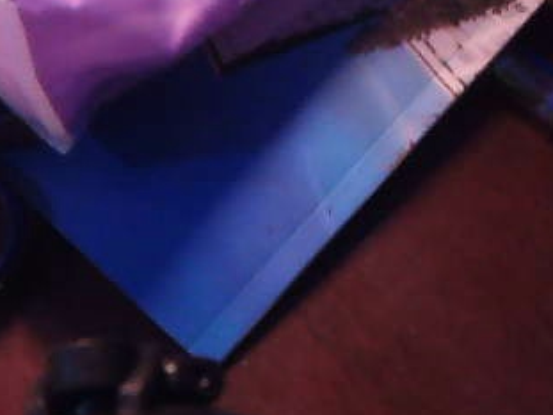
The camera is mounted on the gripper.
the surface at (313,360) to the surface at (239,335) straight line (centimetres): 2.0
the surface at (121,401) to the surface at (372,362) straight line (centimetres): 12.3
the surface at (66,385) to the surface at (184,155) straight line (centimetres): 13.2
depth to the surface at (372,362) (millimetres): 205
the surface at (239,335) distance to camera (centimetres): 20.7
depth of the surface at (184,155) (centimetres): 21.8
